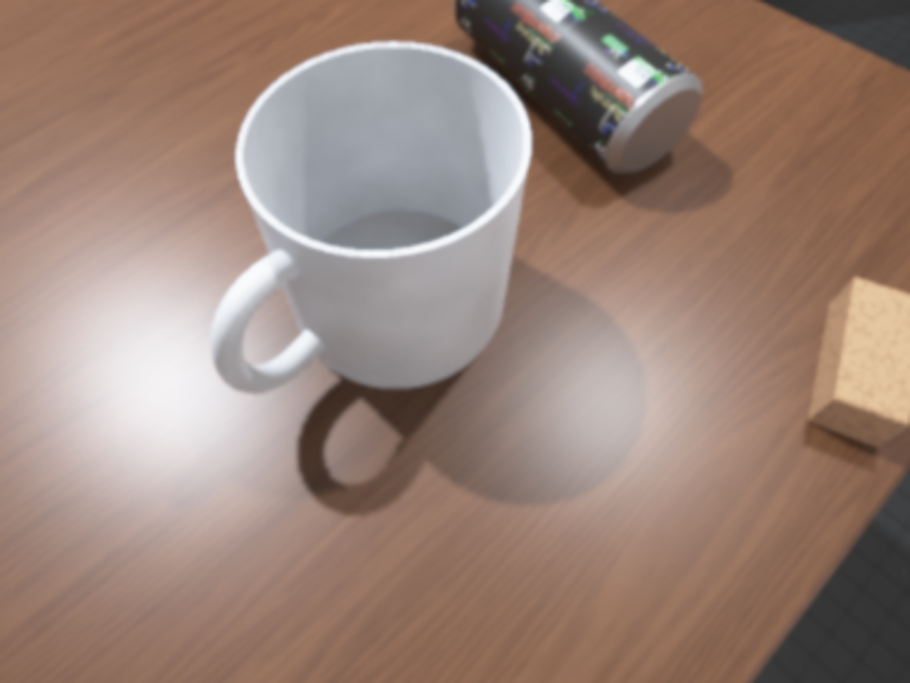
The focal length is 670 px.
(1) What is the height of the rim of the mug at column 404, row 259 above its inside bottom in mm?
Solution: 92
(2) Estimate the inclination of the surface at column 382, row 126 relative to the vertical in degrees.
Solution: 1
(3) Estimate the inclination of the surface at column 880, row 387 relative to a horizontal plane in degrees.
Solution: 0
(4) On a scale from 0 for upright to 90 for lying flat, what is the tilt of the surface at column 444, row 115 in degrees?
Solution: 1
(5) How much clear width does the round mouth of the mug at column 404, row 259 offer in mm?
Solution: 91
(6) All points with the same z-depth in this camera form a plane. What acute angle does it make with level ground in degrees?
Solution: 28
